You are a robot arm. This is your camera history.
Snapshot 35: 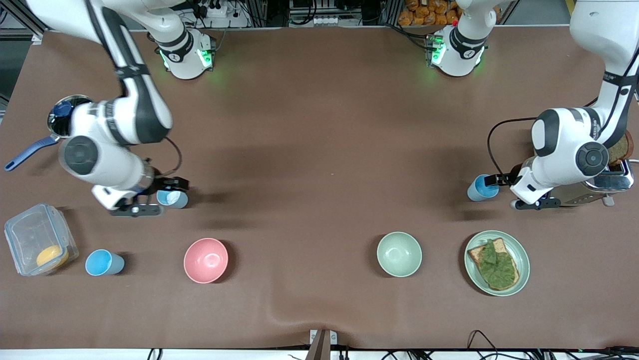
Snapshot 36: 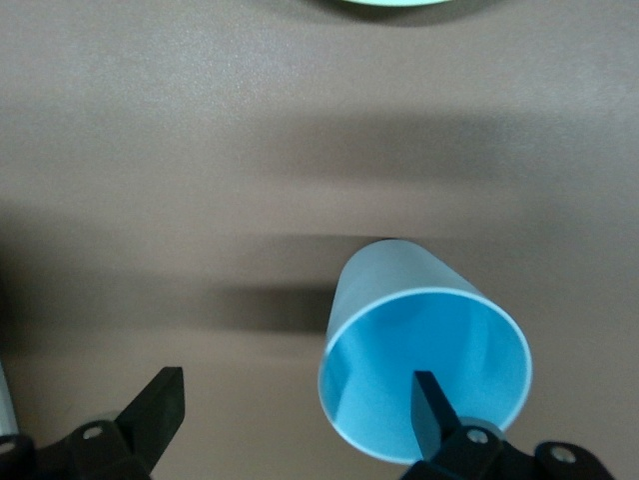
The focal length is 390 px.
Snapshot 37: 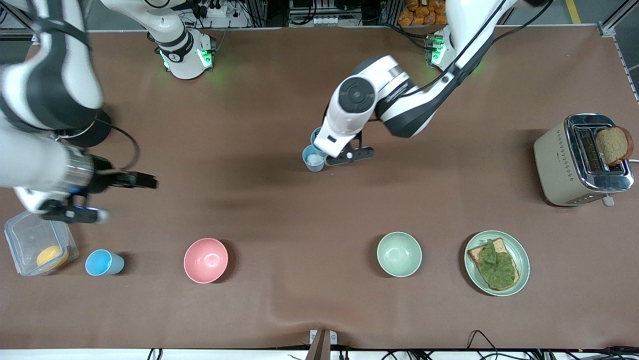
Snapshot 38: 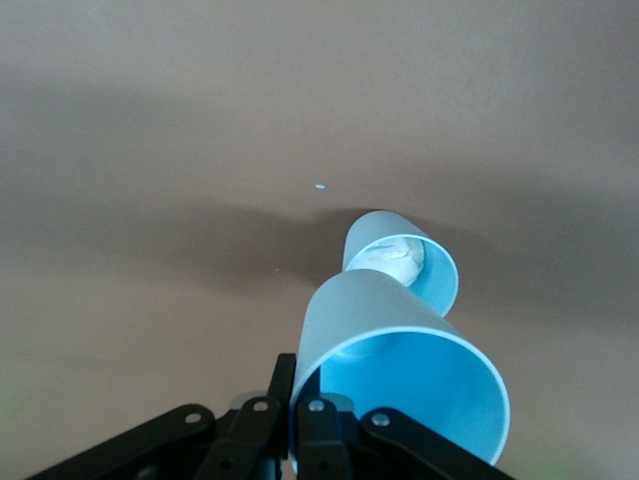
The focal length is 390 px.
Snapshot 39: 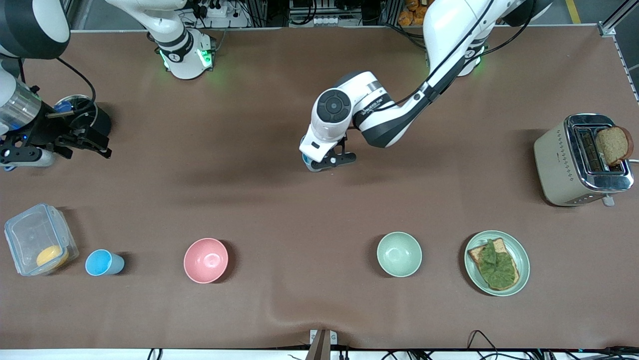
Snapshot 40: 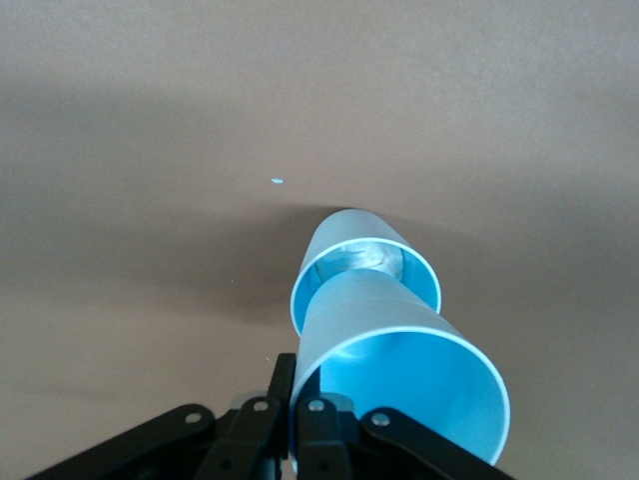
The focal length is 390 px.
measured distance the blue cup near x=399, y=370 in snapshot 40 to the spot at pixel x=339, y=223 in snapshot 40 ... 8.8 cm
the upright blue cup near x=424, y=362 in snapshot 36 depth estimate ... 19.8 cm
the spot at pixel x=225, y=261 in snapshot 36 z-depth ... 21.2 cm
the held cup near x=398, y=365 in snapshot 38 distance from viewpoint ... 21.2 cm
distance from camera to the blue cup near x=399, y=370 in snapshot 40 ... 19.7 cm
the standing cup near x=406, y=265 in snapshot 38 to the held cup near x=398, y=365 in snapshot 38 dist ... 9.5 cm
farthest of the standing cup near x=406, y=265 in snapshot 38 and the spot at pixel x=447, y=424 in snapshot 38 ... the standing cup near x=406, y=265 in snapshot 38
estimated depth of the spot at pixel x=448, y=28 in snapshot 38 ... 26.7 cm
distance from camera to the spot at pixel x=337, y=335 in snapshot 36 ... 13.4 cm
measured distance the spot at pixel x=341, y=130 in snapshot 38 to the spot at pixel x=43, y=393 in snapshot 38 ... 38.5 cm
